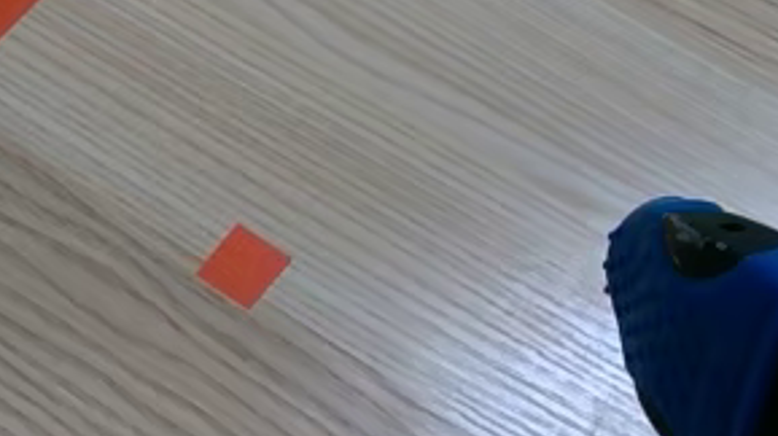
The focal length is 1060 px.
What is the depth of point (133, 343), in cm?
29.4
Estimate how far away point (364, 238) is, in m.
0.32
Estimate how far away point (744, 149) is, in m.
0.34
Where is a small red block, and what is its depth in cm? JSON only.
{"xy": [249, 265], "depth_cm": 30.8}
